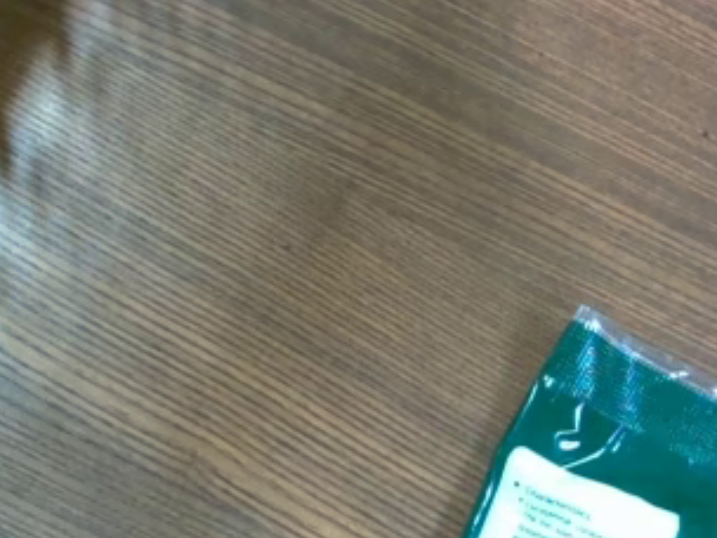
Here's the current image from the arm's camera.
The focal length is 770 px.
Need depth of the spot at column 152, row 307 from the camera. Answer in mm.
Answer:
224 millimetres
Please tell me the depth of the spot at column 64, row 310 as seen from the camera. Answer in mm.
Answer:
219 millimetres
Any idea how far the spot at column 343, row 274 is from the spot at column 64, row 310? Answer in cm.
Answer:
8.4 centimetres
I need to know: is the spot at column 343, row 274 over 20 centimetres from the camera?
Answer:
yes
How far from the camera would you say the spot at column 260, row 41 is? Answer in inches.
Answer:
9.6 inches
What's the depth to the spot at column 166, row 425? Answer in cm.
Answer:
21.8 centimetres
